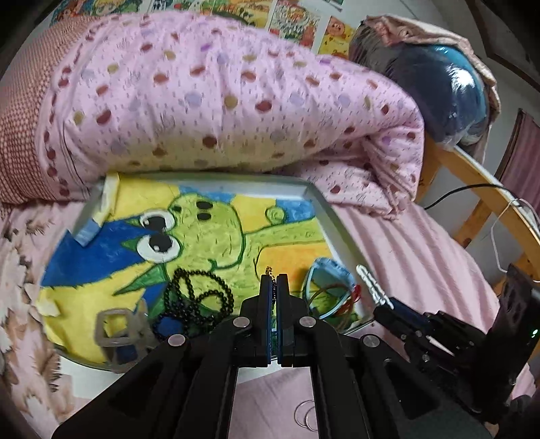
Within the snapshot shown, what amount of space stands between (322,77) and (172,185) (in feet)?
0.85

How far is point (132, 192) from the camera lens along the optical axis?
0.24m

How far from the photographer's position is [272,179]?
328mm

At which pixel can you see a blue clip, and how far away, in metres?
[329, 279], 0.213 metres

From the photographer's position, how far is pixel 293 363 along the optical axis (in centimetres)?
6.6

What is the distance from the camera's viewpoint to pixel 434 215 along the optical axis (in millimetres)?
407

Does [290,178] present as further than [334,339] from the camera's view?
Yes

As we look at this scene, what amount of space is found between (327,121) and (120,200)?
11.74 inches

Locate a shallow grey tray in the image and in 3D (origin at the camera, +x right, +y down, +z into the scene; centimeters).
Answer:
[325,209], at (8.6, -2.8, 32.1)

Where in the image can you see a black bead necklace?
(198, 297)

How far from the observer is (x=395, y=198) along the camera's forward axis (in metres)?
0.36

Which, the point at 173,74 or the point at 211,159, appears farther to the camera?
the point at 211,159

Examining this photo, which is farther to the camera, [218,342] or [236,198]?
[236,198]

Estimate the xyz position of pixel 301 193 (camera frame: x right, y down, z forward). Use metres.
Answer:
(0.053, -0.059, 0.354)

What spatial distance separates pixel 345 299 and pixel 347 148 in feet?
0.99

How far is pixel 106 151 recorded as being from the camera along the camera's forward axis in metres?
0.17

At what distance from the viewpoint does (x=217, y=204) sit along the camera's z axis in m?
0.29

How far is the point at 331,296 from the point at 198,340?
0.17m

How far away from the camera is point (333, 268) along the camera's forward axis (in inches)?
8.30

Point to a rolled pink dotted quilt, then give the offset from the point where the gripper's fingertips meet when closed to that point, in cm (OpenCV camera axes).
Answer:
(219, 101), offset (-5.7, -17.5, 6.5)

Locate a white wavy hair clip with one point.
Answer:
(370,282)

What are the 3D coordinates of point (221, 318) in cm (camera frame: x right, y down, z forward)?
(-4.7, 8.7, 18.0)

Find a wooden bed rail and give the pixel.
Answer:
(472, 175)
